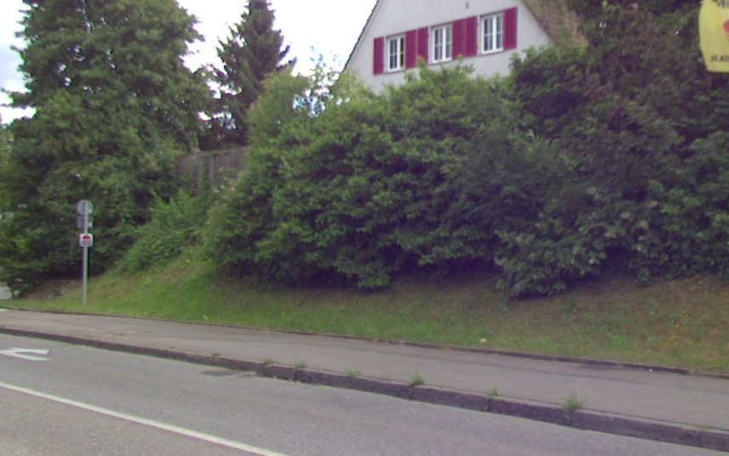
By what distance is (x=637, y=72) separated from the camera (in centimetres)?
1399

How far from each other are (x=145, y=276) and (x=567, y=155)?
15.4 meters

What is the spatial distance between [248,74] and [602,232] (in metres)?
25.4

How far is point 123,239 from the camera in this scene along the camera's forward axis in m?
25.7

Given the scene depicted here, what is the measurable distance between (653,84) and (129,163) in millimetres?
17901

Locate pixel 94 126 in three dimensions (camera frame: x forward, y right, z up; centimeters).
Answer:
(2727, -816, 300)

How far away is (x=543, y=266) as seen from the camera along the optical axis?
13273 millimetres

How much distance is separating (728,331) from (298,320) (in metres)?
8.21

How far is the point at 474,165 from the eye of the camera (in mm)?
15310

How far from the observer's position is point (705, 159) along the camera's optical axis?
11.3 meters

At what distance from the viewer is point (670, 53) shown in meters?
12.5

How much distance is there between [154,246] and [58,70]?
739cm

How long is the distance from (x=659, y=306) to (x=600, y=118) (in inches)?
145

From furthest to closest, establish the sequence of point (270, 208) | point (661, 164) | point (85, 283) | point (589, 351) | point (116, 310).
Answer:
point (85, 283), point (116, 310), point (270, 208), point (661, 164), point (589, 351)

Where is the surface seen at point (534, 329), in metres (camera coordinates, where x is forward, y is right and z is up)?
(12.47, 2.55, -1.49)

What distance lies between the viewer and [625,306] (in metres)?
12.1

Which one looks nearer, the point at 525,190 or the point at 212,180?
the point at 525,190

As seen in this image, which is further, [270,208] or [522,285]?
[270,208]

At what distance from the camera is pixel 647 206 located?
1300 cm

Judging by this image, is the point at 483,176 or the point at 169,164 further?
the point at 169,164

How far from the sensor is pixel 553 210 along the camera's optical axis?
1320 cm

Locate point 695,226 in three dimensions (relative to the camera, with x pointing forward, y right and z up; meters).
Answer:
(11.88, 4.83, 0.02)

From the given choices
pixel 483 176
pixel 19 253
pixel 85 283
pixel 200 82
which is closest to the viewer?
pixel 483 176
